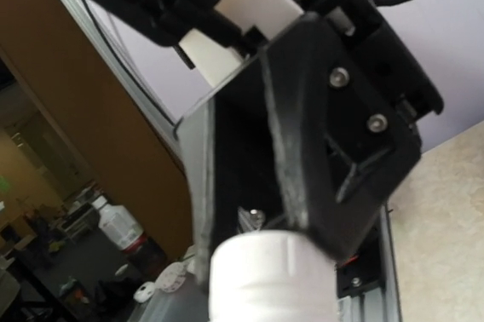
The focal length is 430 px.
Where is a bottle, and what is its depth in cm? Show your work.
Location: (118, 224)
Opposite edges: (117, 246), (140, 226)
Size in the image = √((140 − 117)² + (246 − 226)²) = 30 px
Real size ≈ 6.8 cm
Distance from the camera = focal length × real size ÷ size in the image = 430 × 6.8 ÷ 30 = 97.5 cm
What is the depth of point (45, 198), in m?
3.895
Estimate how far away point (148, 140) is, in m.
1.416
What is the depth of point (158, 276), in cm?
86.8
